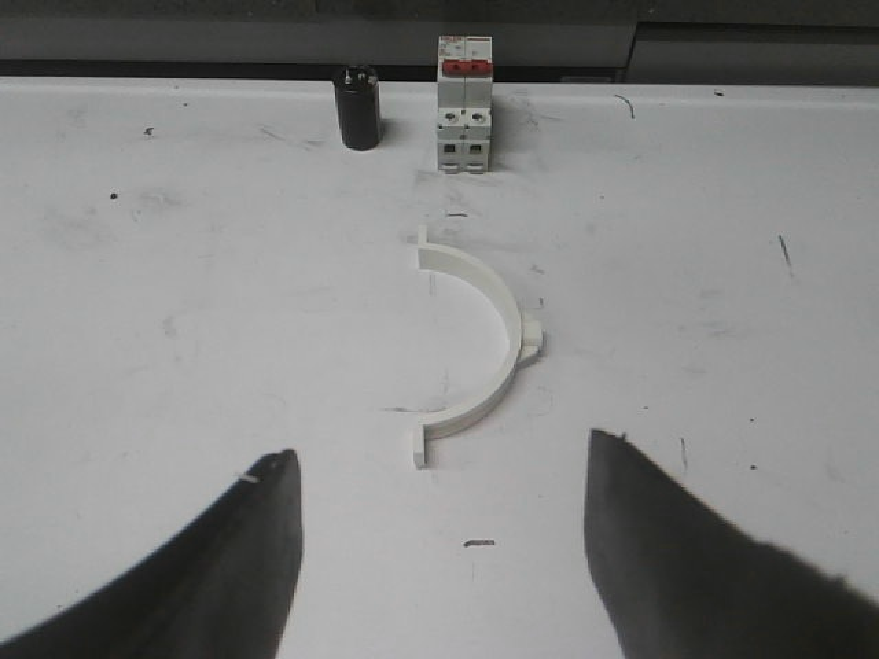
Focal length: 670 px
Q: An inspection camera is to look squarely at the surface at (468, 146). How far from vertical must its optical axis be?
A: 87°
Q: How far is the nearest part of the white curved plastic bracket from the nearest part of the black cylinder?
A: 98 millimeters
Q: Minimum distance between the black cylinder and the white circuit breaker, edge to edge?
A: 41 millimeters
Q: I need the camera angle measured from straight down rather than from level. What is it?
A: 32°
